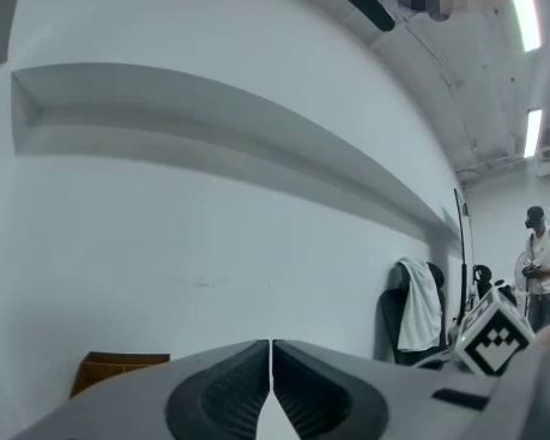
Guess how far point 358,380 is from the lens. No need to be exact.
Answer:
I'd say 5 centimeters.
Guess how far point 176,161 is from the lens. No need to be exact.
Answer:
I'd say 43 centimeters.
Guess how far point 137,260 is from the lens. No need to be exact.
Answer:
I'd say 33 centimeters.
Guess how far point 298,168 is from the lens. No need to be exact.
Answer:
I'd say 63 centimeters.
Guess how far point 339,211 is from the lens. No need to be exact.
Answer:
I'd say 69 centimeters.
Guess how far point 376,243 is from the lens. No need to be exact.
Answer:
I'd say 79 centimeters.
